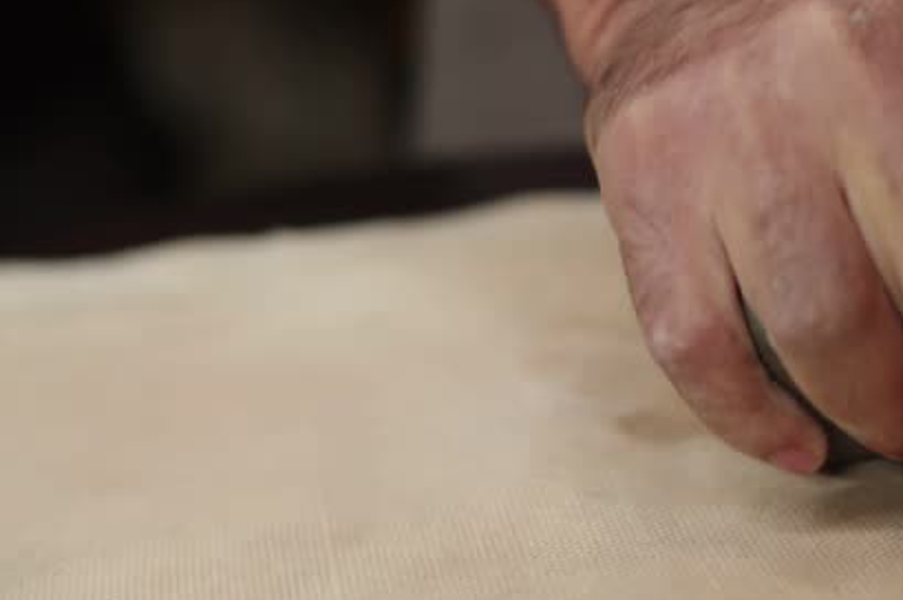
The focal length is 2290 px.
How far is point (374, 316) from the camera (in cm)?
55.7
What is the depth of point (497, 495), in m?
0.427
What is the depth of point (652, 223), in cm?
40.0
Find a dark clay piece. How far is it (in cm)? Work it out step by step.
Pixel: (784, 380)
Opposite edges: (742, 307), (853, 464)
Size in pixels = sqrt((853 - 742)**2 + (464 - 307)**2) = 192 px
Physical size ~ 3.5 cm
Distance from the camera = focal length * physical size / size in pixels = 2290 * 3.5 / 192 = 41.7 cm
